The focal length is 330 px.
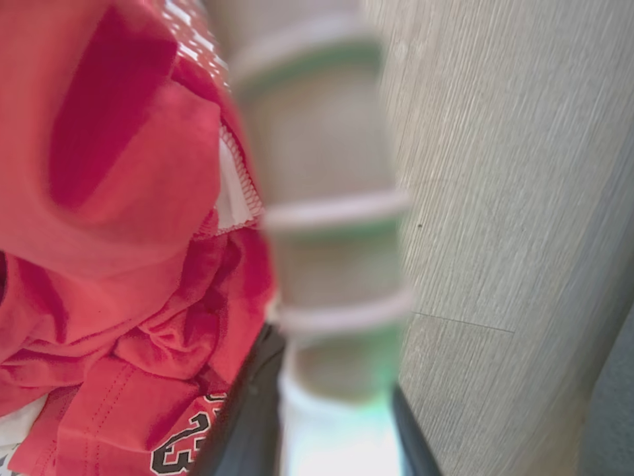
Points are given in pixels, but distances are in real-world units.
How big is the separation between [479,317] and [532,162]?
0.10m

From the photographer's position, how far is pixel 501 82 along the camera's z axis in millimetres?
171

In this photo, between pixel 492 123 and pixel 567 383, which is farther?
pixel 567 383

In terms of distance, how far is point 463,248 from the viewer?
19.5 cm

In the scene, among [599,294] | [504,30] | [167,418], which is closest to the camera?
[167,418]

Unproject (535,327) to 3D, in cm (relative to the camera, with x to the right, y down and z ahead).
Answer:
(13.6, 5.6, 20.3)

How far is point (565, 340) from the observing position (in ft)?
0.66

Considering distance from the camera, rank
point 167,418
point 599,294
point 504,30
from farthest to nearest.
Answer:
point 599,294
point 504,30
point 167,418

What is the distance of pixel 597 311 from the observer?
196mm

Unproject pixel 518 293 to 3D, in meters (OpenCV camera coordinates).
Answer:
(0.122, 0.034, 0.199)

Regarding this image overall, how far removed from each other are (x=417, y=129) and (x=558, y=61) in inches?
3.05

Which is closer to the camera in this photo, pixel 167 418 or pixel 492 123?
pixel 167 418

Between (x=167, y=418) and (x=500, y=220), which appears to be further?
(x=500, y=220)

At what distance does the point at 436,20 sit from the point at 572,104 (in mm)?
85

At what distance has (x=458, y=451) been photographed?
23.1cm

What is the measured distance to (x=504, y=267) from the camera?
196mm

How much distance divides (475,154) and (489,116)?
0.02m

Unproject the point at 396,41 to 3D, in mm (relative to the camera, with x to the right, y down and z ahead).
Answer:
(42, -105, 172)

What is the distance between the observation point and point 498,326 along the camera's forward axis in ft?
0.67

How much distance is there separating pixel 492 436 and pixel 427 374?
0.220 ft

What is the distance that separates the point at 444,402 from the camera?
222mm

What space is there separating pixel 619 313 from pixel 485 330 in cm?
7.8

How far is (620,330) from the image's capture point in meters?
0.18
